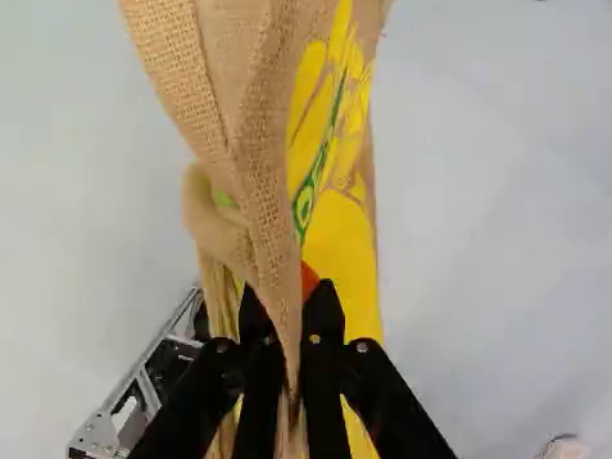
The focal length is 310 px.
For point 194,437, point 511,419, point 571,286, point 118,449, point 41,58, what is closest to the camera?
point 194,437

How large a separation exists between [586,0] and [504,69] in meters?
0.239

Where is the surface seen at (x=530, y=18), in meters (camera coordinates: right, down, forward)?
(0.542, -0.510, 0.738)

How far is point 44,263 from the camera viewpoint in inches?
36.57

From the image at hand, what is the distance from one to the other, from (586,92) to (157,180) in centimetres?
116.0

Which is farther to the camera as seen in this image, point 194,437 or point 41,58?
point 41,58

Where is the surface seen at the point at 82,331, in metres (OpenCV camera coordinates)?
(-0.744, 0.341, 0.998)

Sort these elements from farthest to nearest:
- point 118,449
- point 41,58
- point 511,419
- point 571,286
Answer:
point 511,419
point 571,286
point 41,58
point 118,449

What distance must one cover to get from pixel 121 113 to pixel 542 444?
1750 millimetres

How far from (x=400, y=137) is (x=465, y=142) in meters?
0.169

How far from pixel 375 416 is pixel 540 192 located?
38.81 inches

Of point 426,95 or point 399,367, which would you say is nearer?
point 426,95

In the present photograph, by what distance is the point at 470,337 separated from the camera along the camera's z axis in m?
1.004

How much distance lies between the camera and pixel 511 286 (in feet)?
3.115

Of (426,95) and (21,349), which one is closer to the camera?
(426,95)

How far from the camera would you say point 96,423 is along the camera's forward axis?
42.7 centimetres

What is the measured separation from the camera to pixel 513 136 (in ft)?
2.694

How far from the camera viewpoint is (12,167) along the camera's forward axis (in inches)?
33.34

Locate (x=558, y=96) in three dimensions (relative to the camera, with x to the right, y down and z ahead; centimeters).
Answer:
(64.1, -33.7, 79.1)

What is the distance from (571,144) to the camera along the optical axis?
2.707ft

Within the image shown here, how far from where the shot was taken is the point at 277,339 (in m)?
0.130

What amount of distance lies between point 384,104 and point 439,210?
332mm

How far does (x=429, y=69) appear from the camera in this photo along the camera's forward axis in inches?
30.49
